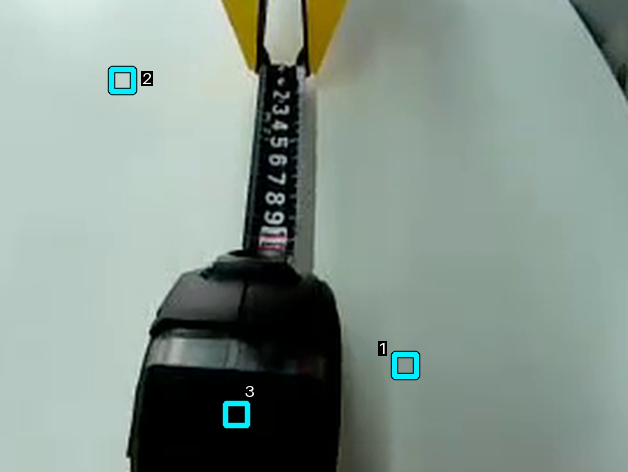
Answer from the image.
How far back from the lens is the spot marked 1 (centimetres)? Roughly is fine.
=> 18
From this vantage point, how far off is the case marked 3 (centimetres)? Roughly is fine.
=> 9
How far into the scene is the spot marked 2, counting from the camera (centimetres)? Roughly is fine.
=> 26
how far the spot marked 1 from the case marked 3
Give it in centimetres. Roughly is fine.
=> 10
